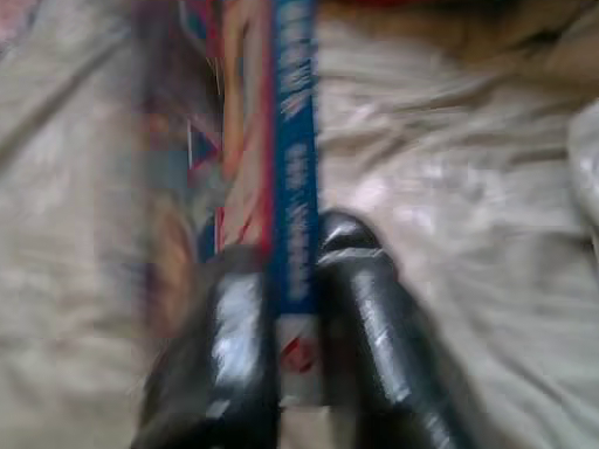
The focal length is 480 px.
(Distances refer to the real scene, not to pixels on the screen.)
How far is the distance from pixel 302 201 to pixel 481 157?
511mm

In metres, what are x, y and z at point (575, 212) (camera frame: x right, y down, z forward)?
(0.271, -0.012, 0.474)

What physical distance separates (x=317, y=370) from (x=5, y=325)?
435 millimetres

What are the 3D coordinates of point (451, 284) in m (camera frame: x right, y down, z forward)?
(0.134, 0.054, 0.425)

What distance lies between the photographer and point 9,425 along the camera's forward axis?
35.3 centimetres

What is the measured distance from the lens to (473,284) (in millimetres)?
428

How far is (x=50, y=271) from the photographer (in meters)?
0.455

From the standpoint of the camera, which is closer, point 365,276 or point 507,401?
point 365,276

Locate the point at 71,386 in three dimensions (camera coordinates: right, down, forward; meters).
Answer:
(-0.188, 0.134, 0.372)

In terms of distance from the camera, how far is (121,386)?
1.212 ft

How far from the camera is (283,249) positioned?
0.087 metres

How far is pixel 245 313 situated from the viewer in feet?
0.212

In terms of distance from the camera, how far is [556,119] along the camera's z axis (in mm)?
577

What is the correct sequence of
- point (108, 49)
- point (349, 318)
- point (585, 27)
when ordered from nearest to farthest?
point (349, 318)
point (585, 27)
point (108, 49)

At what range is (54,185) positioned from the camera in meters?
0.541

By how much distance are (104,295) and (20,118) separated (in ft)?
1.143

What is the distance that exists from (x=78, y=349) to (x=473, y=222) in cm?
39.3

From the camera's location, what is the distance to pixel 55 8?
0.847 meters

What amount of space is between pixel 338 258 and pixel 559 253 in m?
0.439

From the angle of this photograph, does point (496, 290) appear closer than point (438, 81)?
Yes

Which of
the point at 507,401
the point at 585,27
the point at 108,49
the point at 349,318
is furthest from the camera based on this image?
the point at 108,49

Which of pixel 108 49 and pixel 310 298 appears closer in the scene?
pixel 310 298

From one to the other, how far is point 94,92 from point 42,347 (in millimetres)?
406
